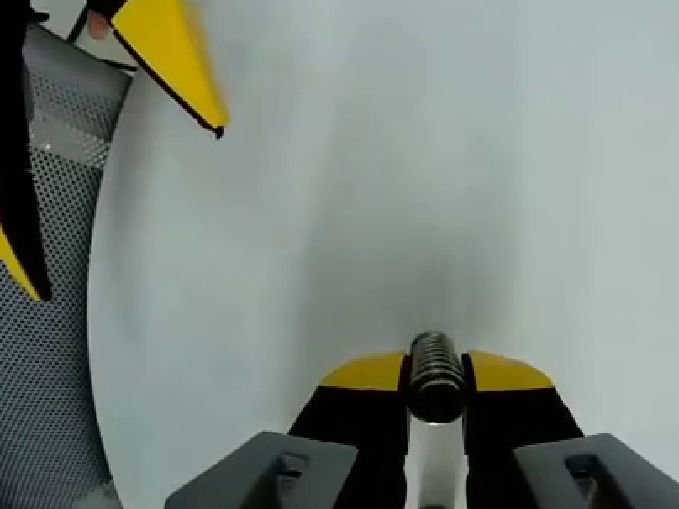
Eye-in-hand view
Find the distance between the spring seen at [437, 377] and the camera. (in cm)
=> Approx. 8.9 cm
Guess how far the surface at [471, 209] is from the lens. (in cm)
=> Approx. 13.1 cm
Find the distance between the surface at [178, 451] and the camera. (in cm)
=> Approx. 15.3 cm
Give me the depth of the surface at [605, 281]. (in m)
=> Approx. 0.117 m
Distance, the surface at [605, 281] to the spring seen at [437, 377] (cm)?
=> Approx. 8.9 cm
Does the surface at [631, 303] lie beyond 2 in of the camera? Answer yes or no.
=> Yes
